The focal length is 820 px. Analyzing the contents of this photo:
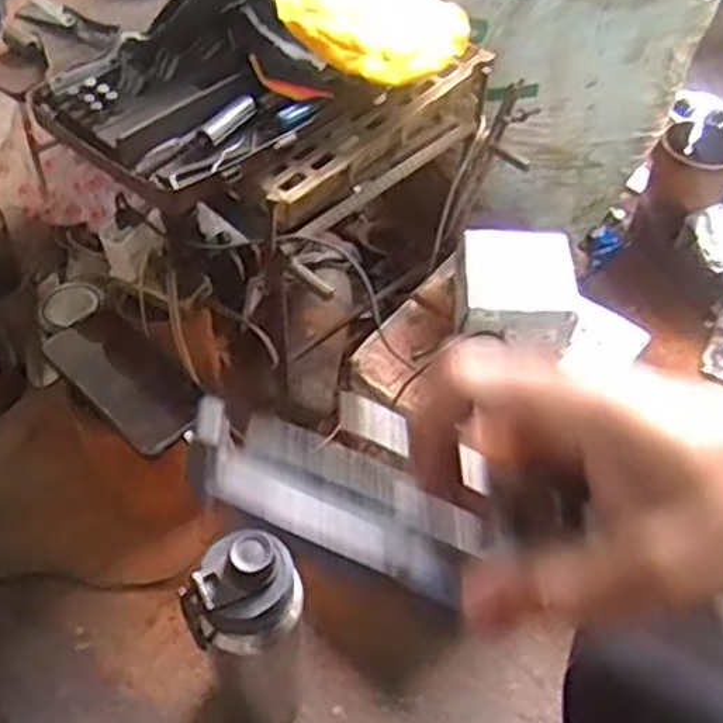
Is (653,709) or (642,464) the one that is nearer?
(642,464)

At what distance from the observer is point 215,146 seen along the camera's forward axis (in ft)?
2.216

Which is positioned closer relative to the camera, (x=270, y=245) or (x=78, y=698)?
(x=270, y=245)

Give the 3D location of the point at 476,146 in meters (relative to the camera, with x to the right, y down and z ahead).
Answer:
(0.114, -0.214, 0.803)

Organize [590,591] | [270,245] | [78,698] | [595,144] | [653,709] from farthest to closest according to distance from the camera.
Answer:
[595,144] > [78,698] > [270,245] > [653,709] > [590,591]

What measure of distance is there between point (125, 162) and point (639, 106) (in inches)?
27.44

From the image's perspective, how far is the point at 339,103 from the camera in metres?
0.716

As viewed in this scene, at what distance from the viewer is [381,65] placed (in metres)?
0.686

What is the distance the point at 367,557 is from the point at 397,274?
2.588ft

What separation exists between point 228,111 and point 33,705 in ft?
1.812

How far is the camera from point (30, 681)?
774mm

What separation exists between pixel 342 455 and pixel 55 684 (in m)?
0.600

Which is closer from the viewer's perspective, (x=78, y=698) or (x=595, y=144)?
(x=78, y=698)

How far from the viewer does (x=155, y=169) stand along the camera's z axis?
65.9 centimetres

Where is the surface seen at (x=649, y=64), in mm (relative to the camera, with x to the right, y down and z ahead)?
(358, -371, 995)

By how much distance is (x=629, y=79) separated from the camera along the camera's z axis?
1002 mm

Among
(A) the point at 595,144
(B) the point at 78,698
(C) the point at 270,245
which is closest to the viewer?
(C) the point at 270,245

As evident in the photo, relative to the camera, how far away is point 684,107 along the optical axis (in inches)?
49.31

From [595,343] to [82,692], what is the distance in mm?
577

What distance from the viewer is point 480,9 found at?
38.72 inches

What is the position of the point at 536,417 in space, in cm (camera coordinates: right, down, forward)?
(5.4, 1.7, 26.0)

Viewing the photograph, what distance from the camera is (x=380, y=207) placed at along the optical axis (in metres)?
1.154

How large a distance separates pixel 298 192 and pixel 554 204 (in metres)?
0.541
